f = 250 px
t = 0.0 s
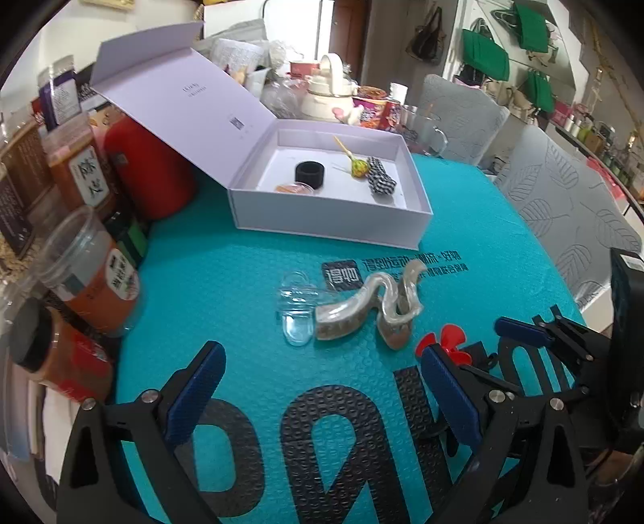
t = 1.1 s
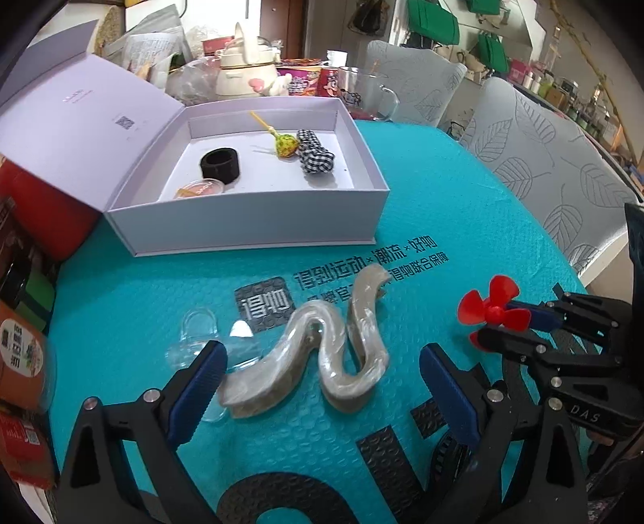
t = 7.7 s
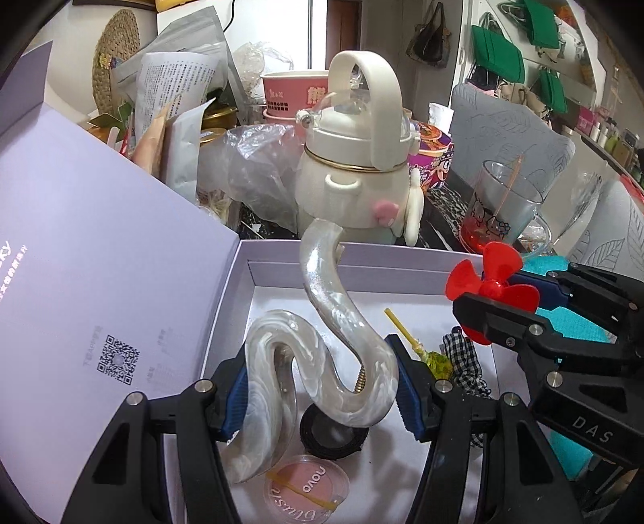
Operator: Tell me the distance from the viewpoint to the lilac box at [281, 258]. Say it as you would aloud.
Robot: Eighteen centimetres
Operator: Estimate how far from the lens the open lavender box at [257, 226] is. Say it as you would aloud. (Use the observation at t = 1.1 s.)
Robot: Eighteen centimetres
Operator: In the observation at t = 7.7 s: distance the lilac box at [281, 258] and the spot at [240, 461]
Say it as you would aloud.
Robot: Fourteen centimetres
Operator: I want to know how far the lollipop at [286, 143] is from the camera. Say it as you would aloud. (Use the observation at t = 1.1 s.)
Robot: Twenty-five centimetres
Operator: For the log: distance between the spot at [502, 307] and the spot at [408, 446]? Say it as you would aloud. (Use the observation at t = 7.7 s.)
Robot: Twelve centimetres
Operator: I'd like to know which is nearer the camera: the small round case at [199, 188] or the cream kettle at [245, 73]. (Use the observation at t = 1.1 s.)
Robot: The small round case
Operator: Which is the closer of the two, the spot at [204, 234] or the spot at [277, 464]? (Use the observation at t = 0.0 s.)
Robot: The spot at [277, 464]
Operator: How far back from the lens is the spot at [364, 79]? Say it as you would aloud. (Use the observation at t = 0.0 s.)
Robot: Two hundred seventy-six centimetres
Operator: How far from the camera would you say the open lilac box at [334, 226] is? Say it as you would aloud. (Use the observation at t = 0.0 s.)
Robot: Twenty-seven centimetres
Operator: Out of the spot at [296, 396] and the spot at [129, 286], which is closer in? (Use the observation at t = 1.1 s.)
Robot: The spot at [296, 396]
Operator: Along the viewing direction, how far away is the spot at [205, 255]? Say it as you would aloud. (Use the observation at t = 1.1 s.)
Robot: Nineteen centimetres
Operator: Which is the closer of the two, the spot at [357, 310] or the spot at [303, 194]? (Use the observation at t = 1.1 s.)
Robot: The spot at [357, 310]
